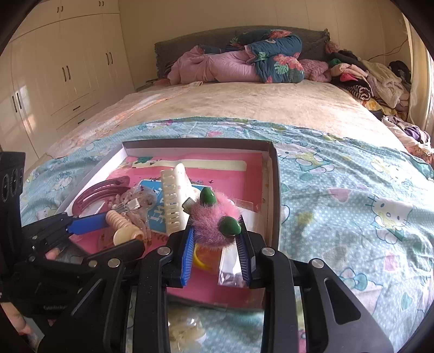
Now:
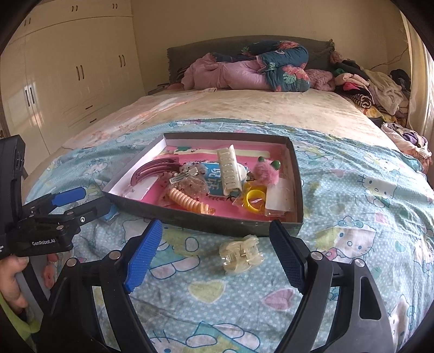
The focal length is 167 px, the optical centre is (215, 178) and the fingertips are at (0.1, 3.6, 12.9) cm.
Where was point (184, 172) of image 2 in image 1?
[123, 204]
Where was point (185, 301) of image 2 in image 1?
out of view
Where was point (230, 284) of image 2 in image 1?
out of view
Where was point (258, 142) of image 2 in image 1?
[233, 149]
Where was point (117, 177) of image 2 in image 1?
[68, 200]
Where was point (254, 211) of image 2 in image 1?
[202, 269]
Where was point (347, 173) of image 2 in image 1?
[354, 195]
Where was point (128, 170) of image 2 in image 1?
[78, 192]
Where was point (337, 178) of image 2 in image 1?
[339, 203]
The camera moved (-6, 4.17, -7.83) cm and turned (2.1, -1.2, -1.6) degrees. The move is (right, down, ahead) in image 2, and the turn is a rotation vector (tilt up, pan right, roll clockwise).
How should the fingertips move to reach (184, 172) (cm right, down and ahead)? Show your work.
In image 1: (123, 204)
Lens distortion: too large to triangulate
Depth by eye ≈ 26.3 cm
Right of the camera = (x − centre x) × depth ÷ focal length = (184 − 215) × 26.3 ÷ 167 = -4.9 cm
Down from the camera = (y − centre y) × depth ÷ focal length = (172 − 178) × 26.3 ÷ 167 = -0.9 cm
From the fingertips = (right, down, depth) − fingertips = (-4.9, -0.9, 26.3) − (0.1, 3.6, 12.9) = (-5.0, -4.5, 13.4) cm
If I closed now, would that point be between the fingertips? no
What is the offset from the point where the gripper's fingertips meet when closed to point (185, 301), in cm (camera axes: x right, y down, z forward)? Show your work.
In image 1: out of view, so can't triangulate
Depth by eye ≈ 13.7 cm
Right of the camera ≈ -3.1 cm
Down from the camera ≈ 12.9 cm
From the fingertips = (right, down, depth) − fingertips = (-3.1, 12.9, 13.7) − (0.1, 3.6, 12.9) = (-3.2, 9.3, 0.8) cm
If I closed now, would that point be between the fingertips? no
